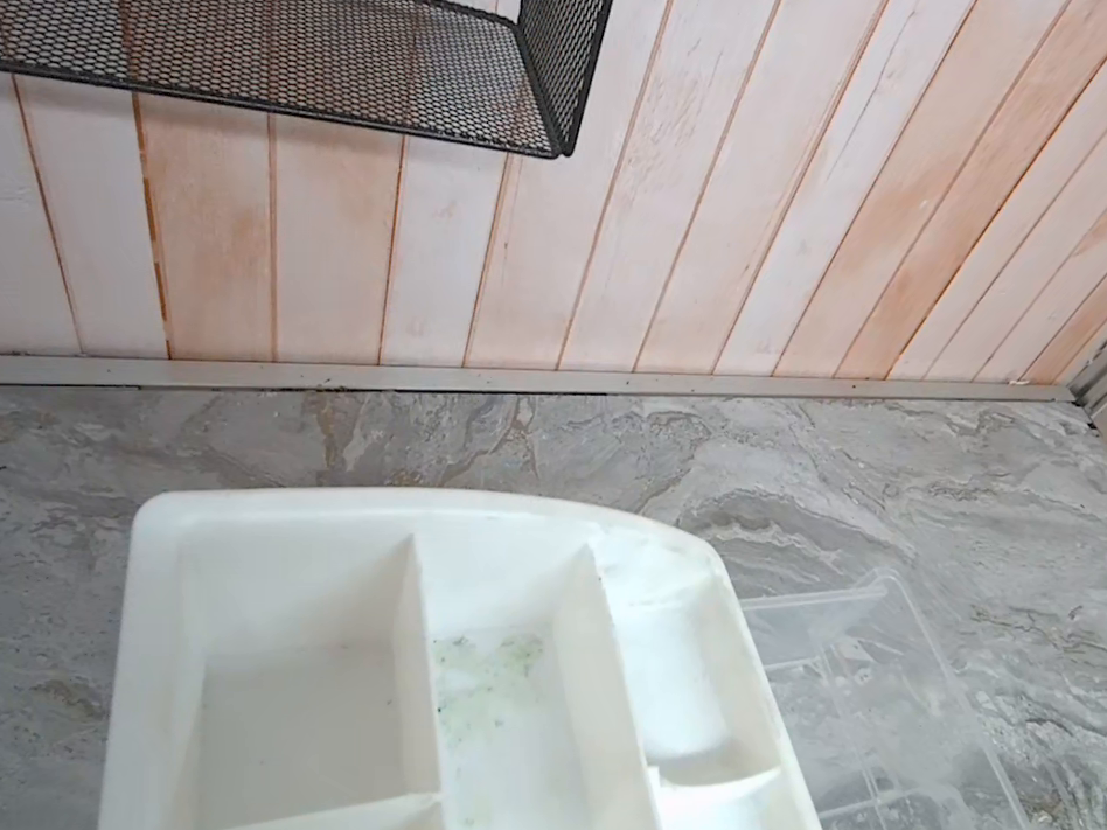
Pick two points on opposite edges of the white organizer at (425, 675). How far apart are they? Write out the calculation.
Real span ≈ 17.5 cm
Opposite edges: (101, 804), (810, 804)
Apparent span = 810 − 101 = 709 px
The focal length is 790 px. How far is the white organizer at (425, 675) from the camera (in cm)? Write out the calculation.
Distance from the camera = focal length × real span ÷ apparent span = 790 × 17.5 ÷ 709 = 19.5 cm
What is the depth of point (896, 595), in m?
0.583
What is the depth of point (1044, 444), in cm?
76.2
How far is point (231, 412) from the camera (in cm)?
49.9
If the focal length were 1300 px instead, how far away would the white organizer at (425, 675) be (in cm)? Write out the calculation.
Distance from the camera = focal length × real span ÷ apparent span = 1300 × 17.5 ÷ 709 = 32.1 cm
